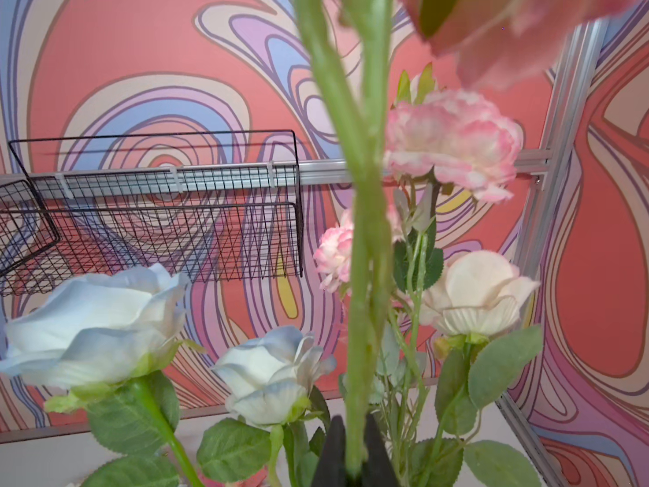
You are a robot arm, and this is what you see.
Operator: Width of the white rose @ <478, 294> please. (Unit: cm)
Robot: roughly 5.0 centimetres
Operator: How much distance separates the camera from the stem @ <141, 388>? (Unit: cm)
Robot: roughly 15.7 centimetres
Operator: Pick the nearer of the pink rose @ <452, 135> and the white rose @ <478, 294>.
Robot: the pink rose
